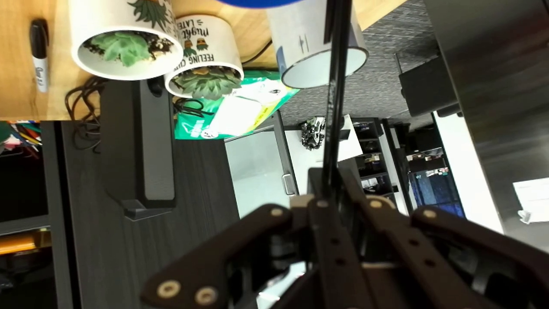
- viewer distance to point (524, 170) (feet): 6.9
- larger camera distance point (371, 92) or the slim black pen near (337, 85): point (371, 92)
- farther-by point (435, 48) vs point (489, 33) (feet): 3.9
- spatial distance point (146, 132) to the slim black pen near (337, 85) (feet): 0.7
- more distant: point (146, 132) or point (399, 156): point (399, 156)
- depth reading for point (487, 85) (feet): 7.3
